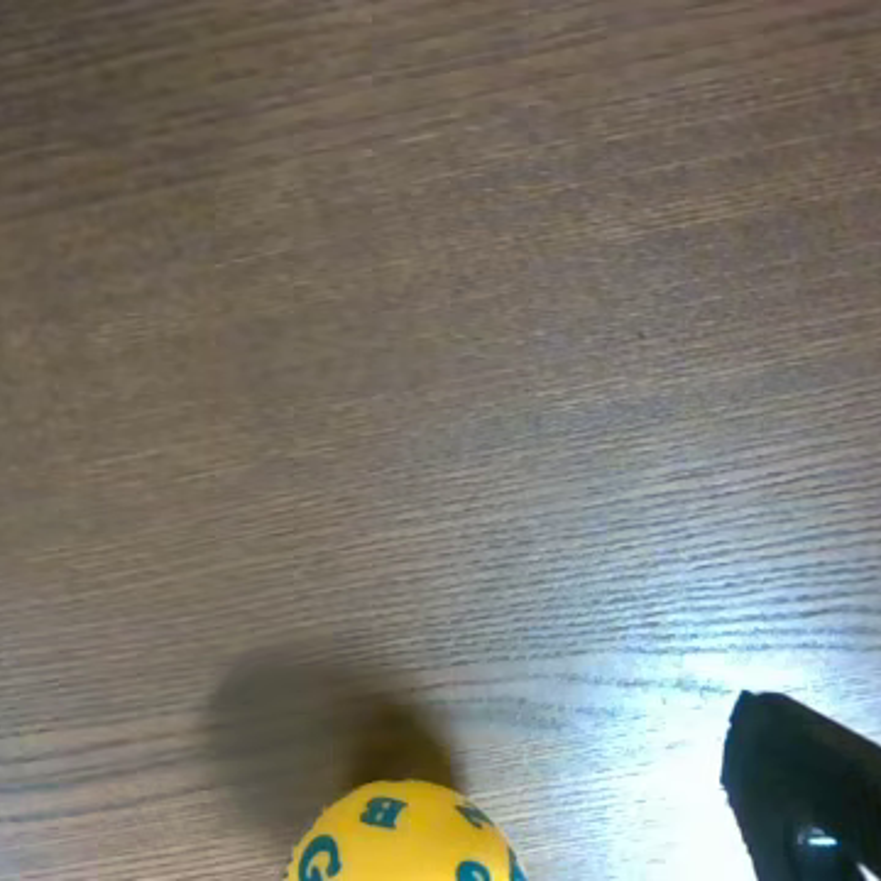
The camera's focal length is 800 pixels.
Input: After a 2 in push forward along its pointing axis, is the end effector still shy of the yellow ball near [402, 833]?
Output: yes
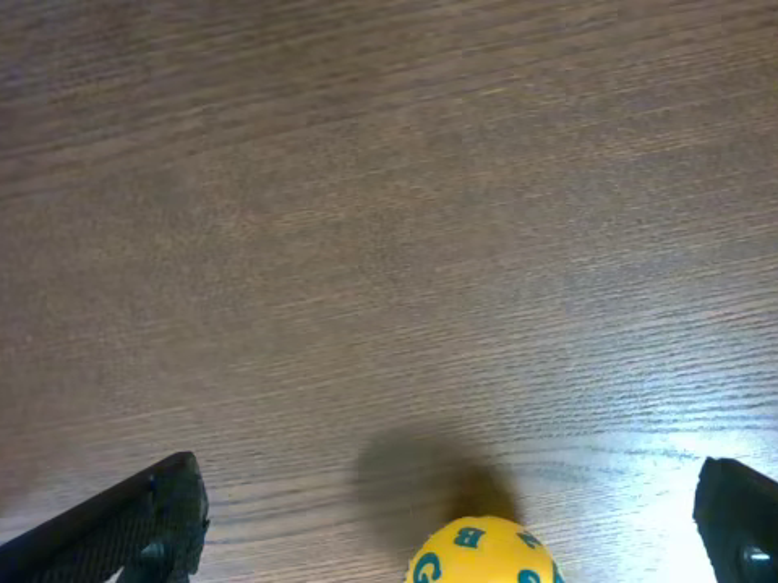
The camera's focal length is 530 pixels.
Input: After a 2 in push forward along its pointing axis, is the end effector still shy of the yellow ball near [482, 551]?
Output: yes
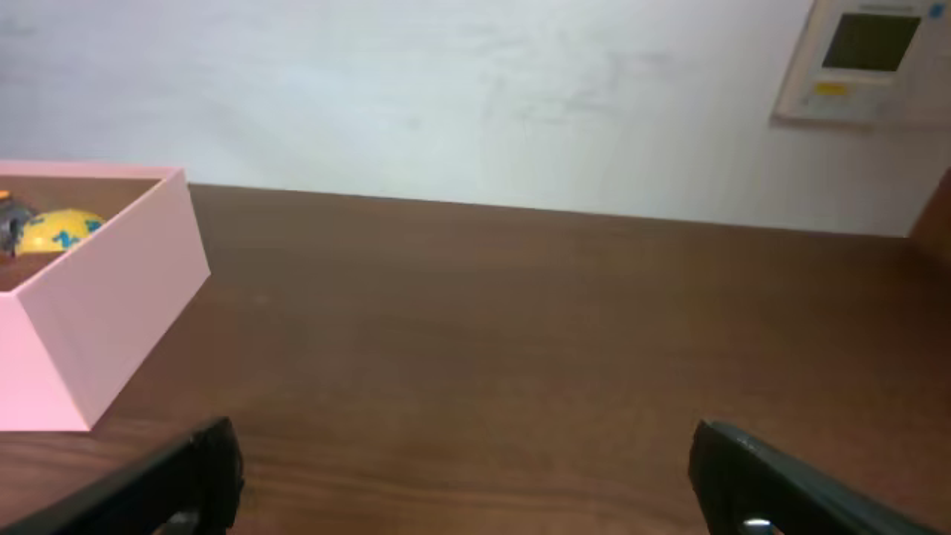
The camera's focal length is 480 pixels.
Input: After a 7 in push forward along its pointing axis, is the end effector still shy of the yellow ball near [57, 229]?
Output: yes
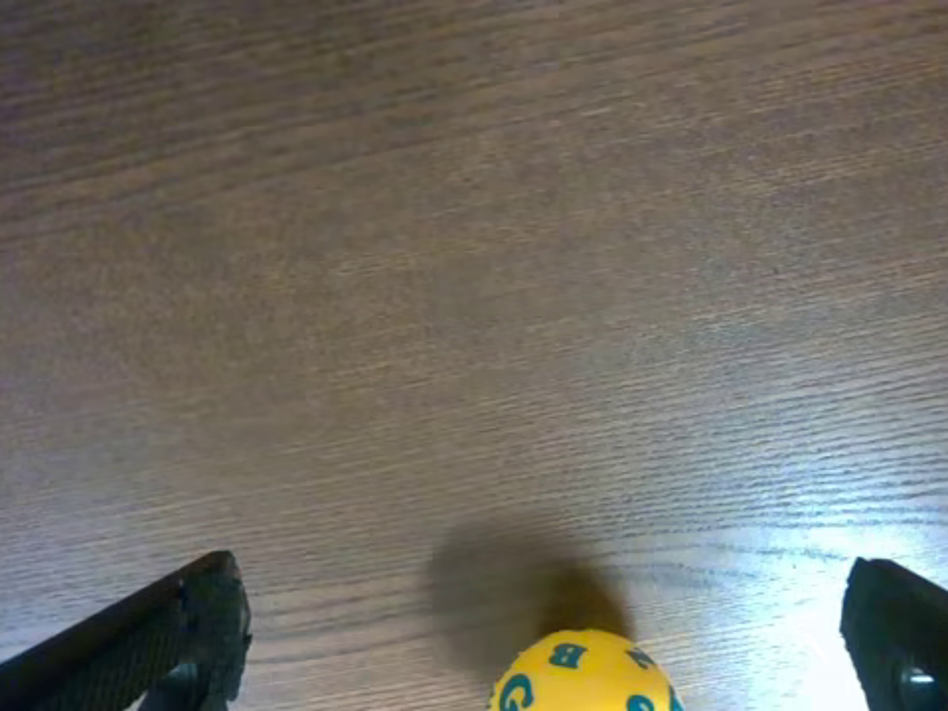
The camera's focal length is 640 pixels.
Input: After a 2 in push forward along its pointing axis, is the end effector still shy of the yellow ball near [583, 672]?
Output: yes
